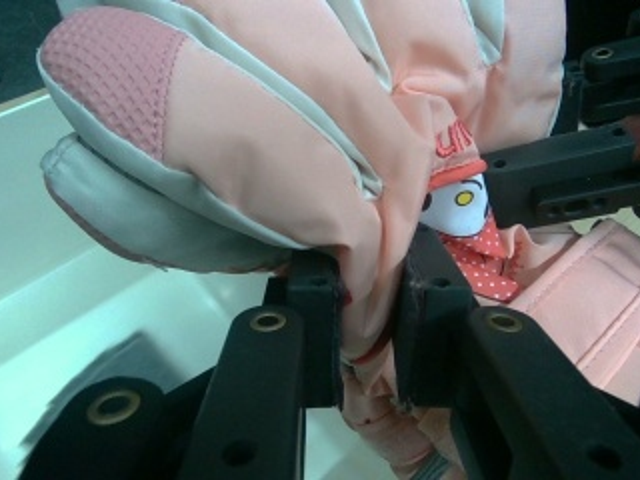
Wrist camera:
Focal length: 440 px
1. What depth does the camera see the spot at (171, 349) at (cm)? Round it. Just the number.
31
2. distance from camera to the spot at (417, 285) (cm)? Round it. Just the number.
7
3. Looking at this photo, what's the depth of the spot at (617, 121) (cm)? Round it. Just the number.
14
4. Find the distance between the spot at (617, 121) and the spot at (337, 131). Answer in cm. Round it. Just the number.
11
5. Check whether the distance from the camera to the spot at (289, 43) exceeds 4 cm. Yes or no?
Yes.
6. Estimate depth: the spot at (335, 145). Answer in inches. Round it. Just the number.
3
